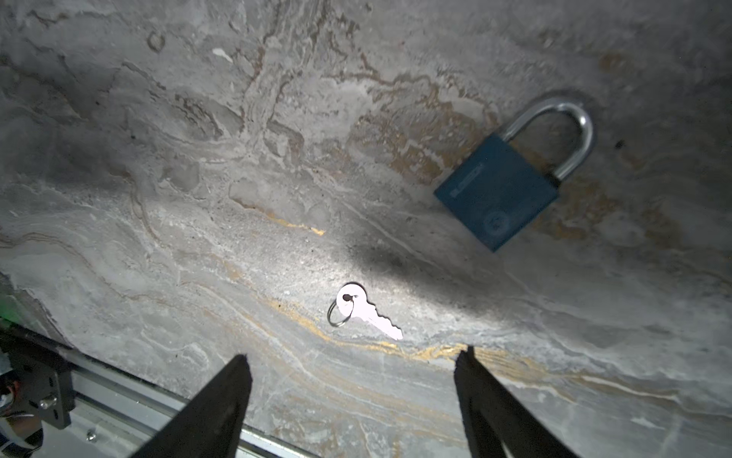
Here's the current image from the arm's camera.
1. image from the wrist: is it up or down to get on the lock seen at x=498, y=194
up
2. For alignment with the lock, is a left correction of the hand required? Reply YES or NO.
NO
3. Along the gripper's pointing direction, how far is the fingertip plane from the key (meters)?
0.05 meters
4. How far from the camera would you say the lock is (meters)?
0.11 meters
